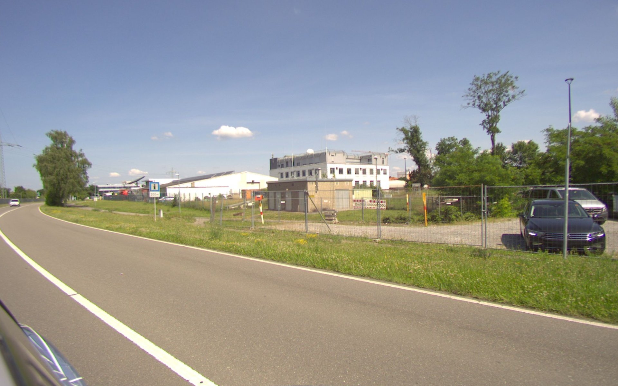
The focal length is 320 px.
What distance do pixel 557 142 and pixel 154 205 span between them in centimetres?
5862

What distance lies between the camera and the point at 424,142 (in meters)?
77.5

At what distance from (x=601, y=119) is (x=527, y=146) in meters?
44.2

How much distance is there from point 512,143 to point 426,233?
202 ft

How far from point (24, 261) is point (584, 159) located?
2879 cm

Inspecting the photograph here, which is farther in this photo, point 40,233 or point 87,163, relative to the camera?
point 87,163

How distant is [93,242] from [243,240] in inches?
230

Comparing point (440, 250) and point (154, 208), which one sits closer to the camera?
point (440, 250)

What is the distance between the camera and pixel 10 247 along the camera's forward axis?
1039 cm

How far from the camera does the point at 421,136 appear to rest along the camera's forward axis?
75.5 metres

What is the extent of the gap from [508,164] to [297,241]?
18959 mm

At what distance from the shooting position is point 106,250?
9.35 m

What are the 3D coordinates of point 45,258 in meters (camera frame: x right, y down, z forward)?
(-6.62, 1.66, 8.23)

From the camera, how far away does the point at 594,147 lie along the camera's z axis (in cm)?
2040

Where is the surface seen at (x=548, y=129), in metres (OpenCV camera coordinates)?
(17.80, -4.41, 23.34)

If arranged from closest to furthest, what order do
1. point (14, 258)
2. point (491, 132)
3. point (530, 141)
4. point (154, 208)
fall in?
point (14, 258), point (154, 208), point (530, 141), point (491, 132)

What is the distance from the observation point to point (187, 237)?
35.7 ft

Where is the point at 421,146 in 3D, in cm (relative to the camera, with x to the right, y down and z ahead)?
(2763, -1046, 7572)

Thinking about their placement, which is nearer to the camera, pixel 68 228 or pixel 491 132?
pixel 68 228

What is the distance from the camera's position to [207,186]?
78252mm

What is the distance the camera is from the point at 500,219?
19.4m

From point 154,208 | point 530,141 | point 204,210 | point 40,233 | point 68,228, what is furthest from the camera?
point 530,141

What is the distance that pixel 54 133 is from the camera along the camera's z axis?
6511 cm
